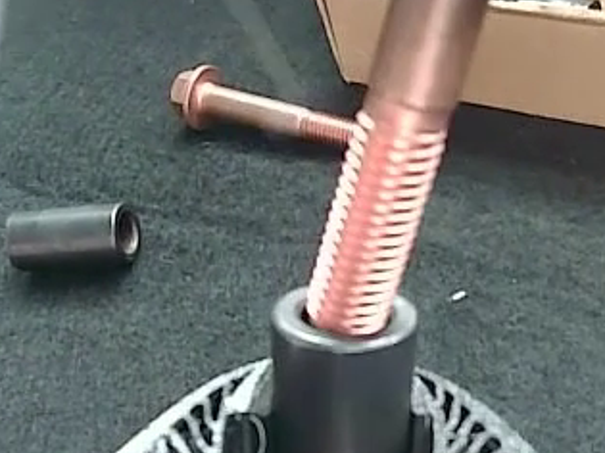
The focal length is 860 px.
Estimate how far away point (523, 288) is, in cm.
23.3
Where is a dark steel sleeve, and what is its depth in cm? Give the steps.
Position in the image: (338, 415)
Edge pixels: (269, 429), (409, 436)
Size in the image = √((409 − 269)² + (436 − 429)²) = 140 px
Physical size ≈ 1.9 cm
Depth = focal length × physical size ÷ size in the image = 860 × 1.9 ÷ 140 = 11.7 cm
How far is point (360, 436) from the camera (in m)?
0.114
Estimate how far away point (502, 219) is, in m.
0.249
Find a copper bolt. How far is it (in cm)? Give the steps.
Position in the image: (433, 22)
Edge pixels: (351, 139), (436, 164)
Size in the image = √((436 − 351)² + (164 − 139)²) = 89 px
Physical size ≈ 1.0 cm
Depth = focal length × physical size ÷ size in the image = 860 × 1.0 ÷ 89 = 9.7 cm
